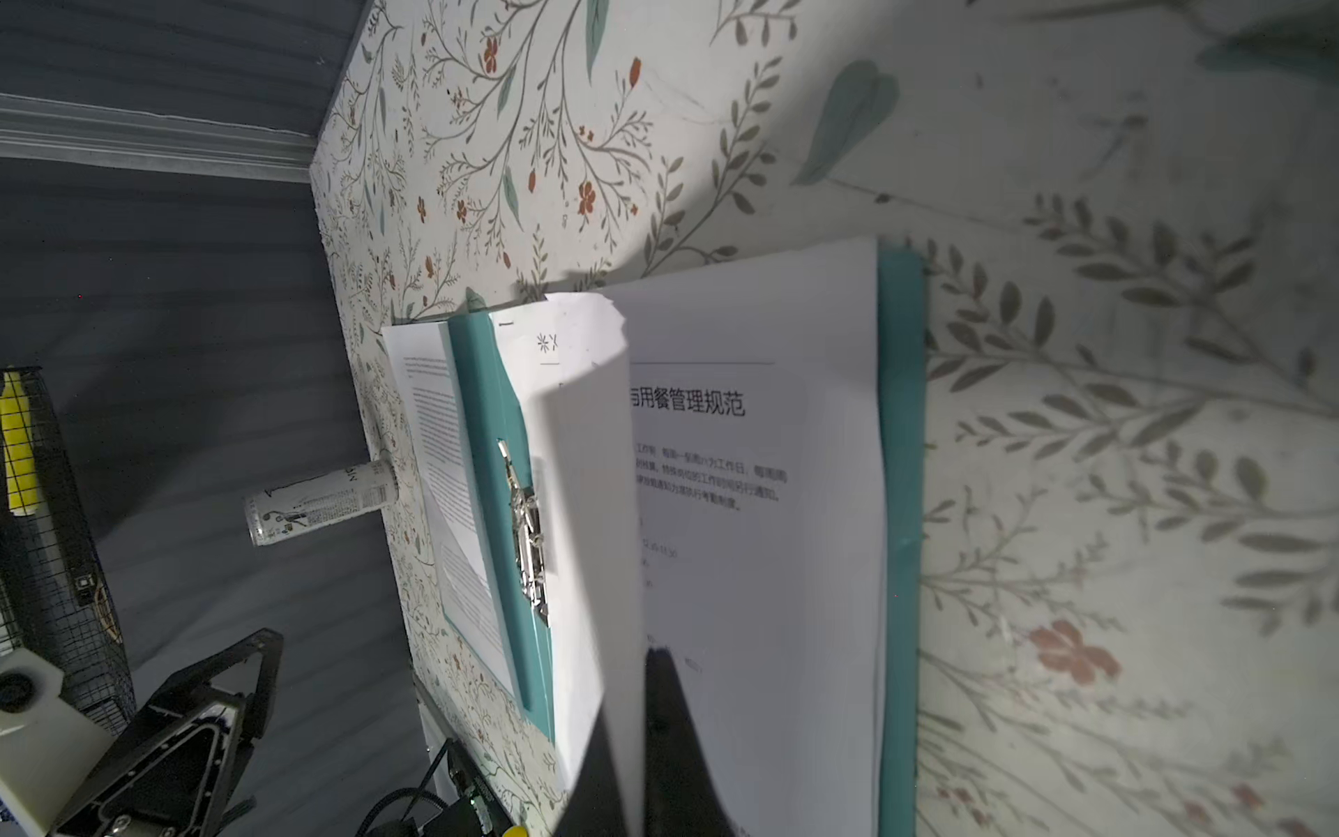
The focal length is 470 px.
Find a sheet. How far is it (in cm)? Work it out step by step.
Location: (415, 344)
Endpoints: (414, 324), (487, 665)
Size in pixels = sqrt((487 - 414)^2 + (665 - 324)^2) = 349 px
Physical size: about 29.9 cm
Depth = focal length * physical size / size in pixels = 470 * 29.9 / 349 = 40.3 cm
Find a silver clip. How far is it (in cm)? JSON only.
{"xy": [527, 538], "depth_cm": 28.9}
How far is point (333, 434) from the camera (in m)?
0.697
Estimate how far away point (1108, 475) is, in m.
0.098
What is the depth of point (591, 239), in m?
0.213
